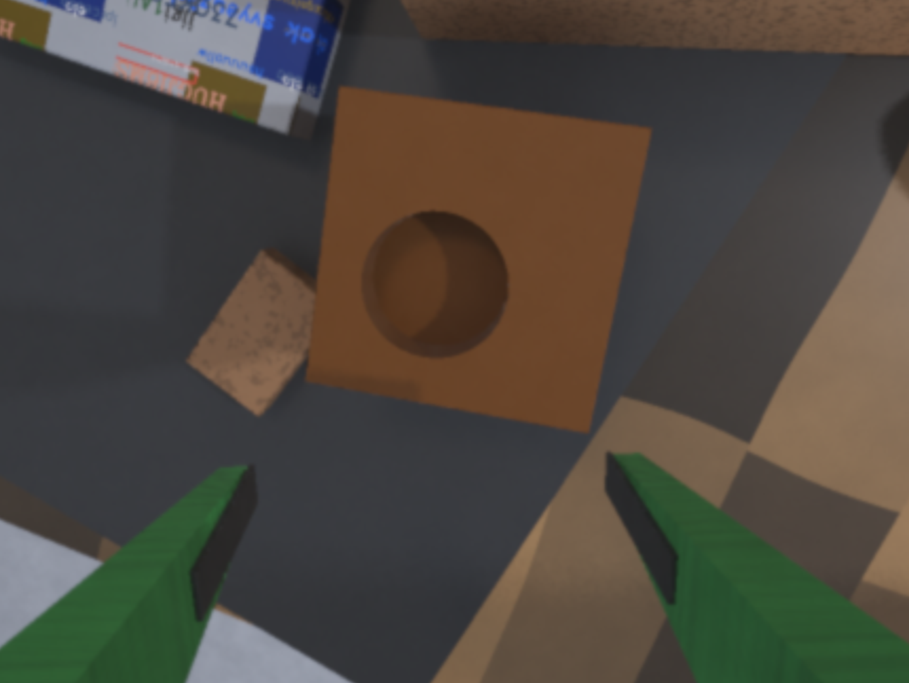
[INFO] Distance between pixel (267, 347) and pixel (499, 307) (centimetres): 9.7
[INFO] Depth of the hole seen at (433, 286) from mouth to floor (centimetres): 1.5
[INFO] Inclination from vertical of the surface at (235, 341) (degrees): 90
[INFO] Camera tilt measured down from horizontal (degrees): 76
